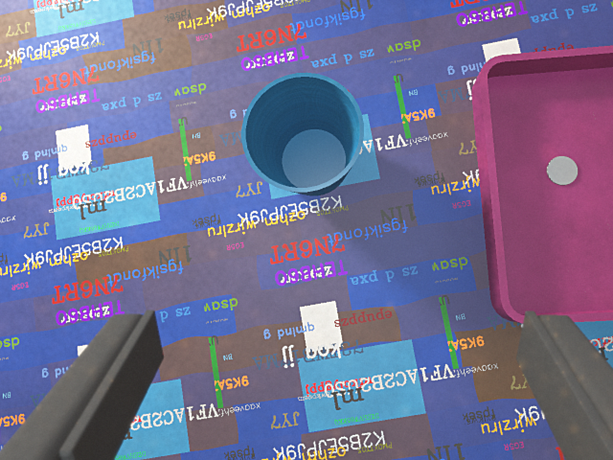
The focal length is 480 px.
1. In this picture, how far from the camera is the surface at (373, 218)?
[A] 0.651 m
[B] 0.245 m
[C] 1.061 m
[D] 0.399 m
[D] 0.399 m
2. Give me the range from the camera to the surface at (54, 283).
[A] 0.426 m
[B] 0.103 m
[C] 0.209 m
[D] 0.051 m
[A] 0.426 m
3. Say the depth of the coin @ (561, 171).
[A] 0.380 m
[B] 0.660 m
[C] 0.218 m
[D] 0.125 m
[A] 0.380 m
